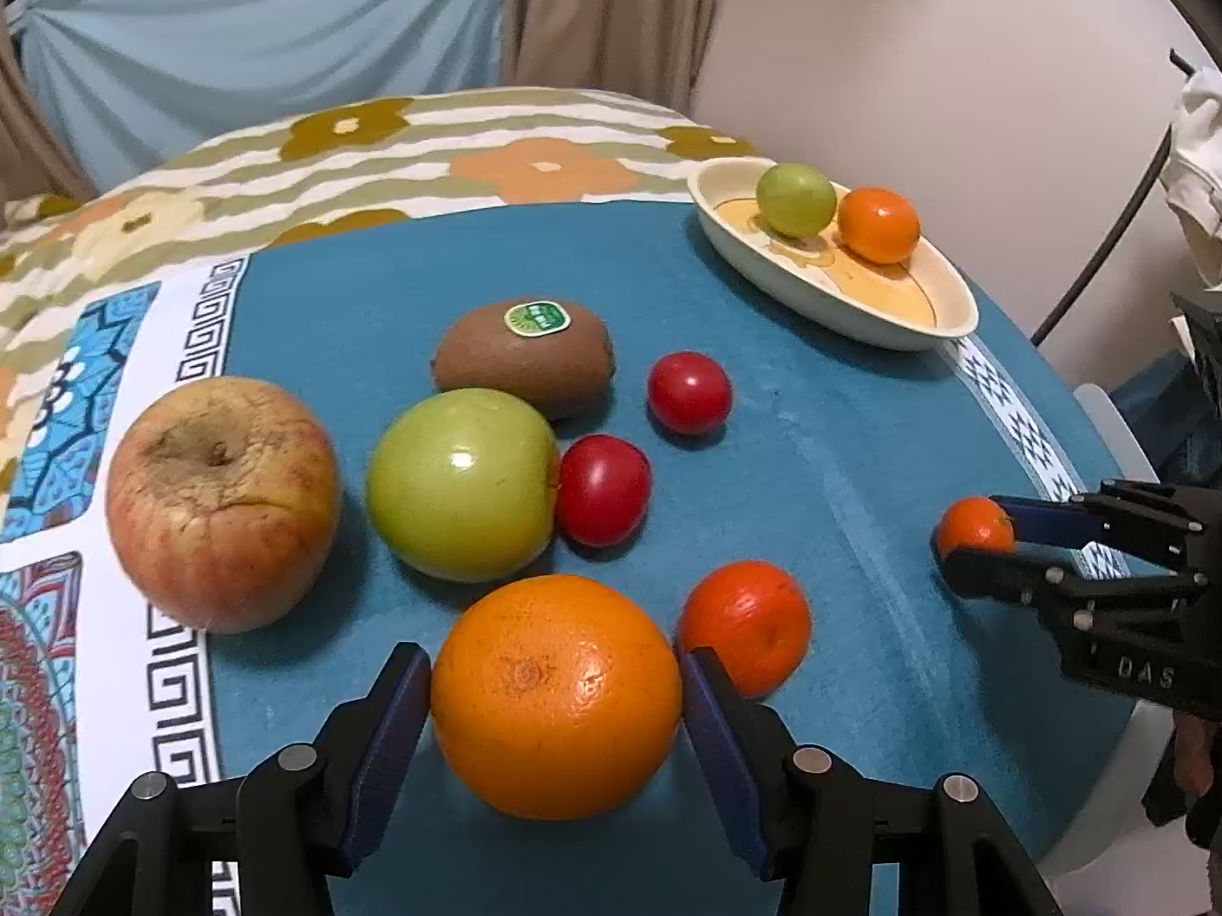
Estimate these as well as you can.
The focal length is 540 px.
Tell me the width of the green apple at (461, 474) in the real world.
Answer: 4.9 cm
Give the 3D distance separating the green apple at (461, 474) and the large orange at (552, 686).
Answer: 5.4 cm
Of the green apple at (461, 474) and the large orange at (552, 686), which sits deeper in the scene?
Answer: the green apple
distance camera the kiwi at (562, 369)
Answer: 17.0 cm
